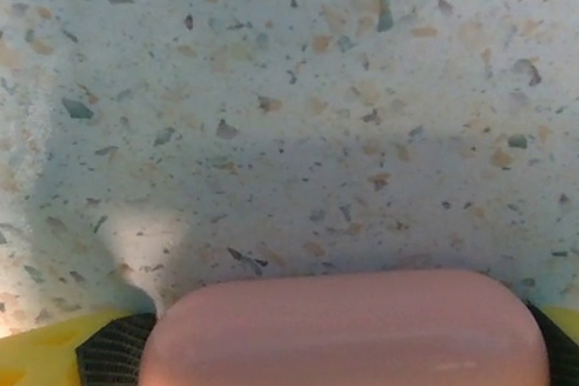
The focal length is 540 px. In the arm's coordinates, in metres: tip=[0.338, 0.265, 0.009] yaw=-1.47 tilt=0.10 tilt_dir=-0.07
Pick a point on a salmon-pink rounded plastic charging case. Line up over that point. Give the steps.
Salmon-pink rounded plastic charging case: pixel (410, 363)
Going straight down, the gripper lands at: (327, 334)
Gap right in the picture ~ 0.011 m
Gap up in the picture ~ 0.011 m (measured in the arm's xy plane; from this camera angle, the point appears below the landing spot)
Picture right, in the arm's axes = (cos(yaw), sin(yaw)) = (cos(-1.47), sin(-1.47)) = (0.101, -0.995)
Picture up, in the arm's axes = (-sin(yaw), cos(yaw)) = (0.995, 0.101)
Move = gap right * picture right + gap up * picture up = 0.011 * (0.101, -0.995) + 0.011 * (0.995, 0.101) = (0.012, -0.010) m
New position = tip + move = (0.338, 0.265) + (0.012, -0.010) = (0.350, 0.255) m
Length of the move = sqrt(0.012**2 + (-0.010)**2) = 0.016 m
Lined up to begin with (within 0.02 m)? 0.016 < 0.02, so yes
